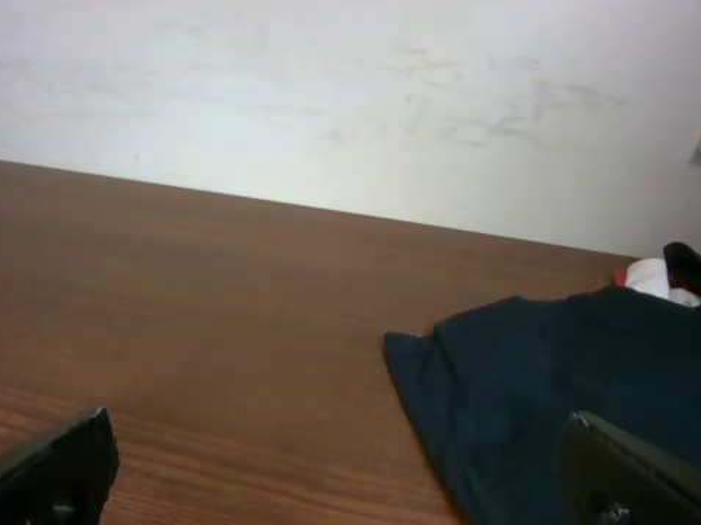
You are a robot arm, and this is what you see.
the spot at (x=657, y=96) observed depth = 542 millimeters
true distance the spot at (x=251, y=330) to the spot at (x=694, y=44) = 551 millimeters
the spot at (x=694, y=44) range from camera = 515 millimeters
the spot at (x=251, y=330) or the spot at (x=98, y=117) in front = the spot at (x=251, y=330)
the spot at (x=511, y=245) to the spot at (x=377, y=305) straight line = 246 millimeters
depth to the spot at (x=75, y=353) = 346 millimeters
